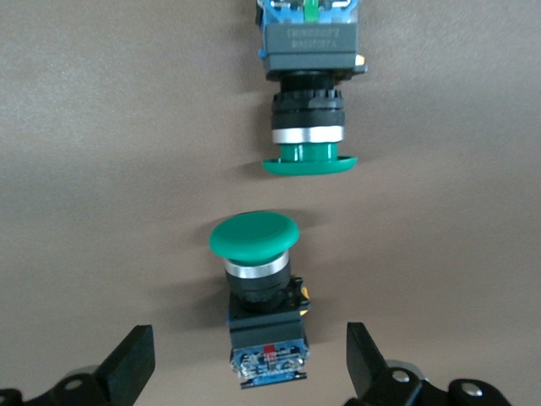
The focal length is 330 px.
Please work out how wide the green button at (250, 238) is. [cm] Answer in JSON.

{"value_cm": 3.9}

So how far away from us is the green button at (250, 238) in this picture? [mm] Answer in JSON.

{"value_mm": 140}

